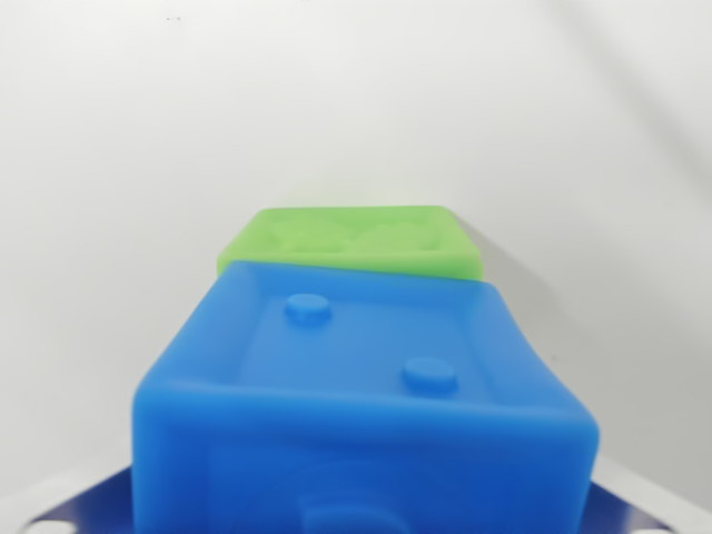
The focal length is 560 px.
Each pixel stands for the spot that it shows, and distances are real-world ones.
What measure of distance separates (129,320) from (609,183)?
0.141 m

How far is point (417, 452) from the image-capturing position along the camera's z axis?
7.0 cm

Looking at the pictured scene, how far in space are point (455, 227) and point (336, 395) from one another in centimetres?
7.5

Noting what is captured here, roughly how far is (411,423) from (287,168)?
99 mm

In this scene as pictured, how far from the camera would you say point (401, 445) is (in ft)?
0.229

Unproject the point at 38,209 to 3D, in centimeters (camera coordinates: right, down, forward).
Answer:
(-8.9, -1.6, 15.5)

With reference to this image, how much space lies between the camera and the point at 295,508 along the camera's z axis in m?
0.072

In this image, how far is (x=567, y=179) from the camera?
155mm

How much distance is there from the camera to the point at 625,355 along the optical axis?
17.0cm

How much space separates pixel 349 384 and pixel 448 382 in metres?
0.013

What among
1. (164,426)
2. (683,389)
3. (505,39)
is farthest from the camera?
(683,389)

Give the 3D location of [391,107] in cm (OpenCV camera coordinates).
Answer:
(0.7, -4.2, 14.9)

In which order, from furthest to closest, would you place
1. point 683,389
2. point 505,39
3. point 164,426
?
point 683,389, point 505,39, point 164,426

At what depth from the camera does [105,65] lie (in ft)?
0.475

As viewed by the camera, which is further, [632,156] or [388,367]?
[632,156]

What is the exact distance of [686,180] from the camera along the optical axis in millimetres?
155

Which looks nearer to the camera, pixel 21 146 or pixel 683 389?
pixel 21 146

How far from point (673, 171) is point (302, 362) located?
126 mm

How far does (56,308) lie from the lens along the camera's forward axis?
0.163m

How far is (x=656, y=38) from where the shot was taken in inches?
5.70

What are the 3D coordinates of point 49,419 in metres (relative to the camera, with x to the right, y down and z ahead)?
(-0.097, 0.046, 0.174)
